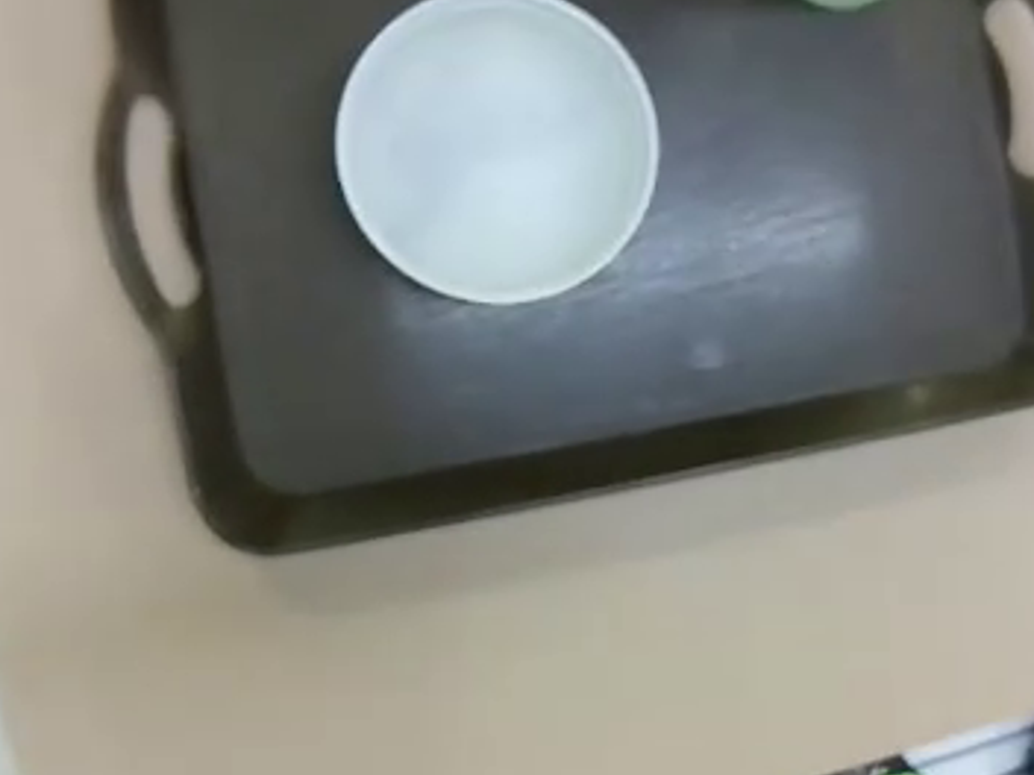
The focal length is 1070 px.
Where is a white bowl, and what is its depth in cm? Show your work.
Location: (497, 121)
Opposite edges: (336, 145), (656, 145)
Apparent size = 656 - 336 = 320 px
Real size ~ 13.1 cm
Distance from the camera = focal length * real size / apparent size = 1070 * 13.1 / 320 = 43.8 cm
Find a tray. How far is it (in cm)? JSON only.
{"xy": [844, 271], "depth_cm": 47.1}
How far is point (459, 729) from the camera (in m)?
0.461
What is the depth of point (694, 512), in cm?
47.3
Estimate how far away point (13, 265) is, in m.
0.392
